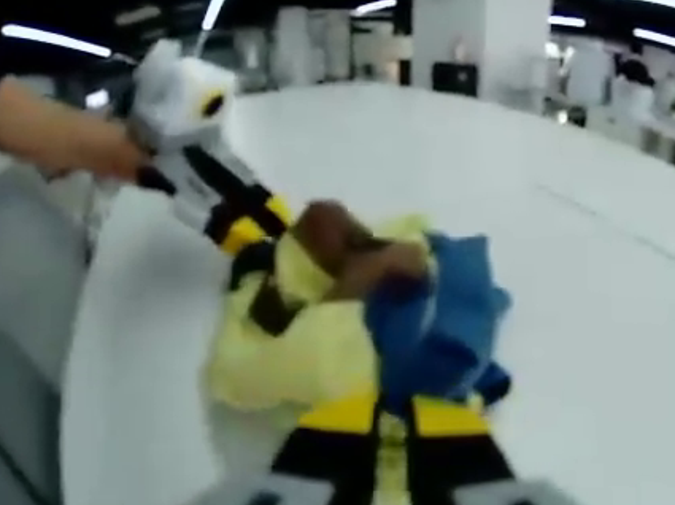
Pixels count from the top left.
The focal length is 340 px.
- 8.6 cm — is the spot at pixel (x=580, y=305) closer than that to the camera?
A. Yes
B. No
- B
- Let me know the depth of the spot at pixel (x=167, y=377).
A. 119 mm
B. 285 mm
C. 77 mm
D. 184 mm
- D
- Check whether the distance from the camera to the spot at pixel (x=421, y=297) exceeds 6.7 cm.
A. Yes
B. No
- A
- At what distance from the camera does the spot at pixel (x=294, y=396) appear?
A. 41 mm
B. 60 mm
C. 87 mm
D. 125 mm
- D
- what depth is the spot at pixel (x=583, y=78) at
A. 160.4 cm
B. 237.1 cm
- A
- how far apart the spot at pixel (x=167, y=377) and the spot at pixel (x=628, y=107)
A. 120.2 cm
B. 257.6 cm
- B
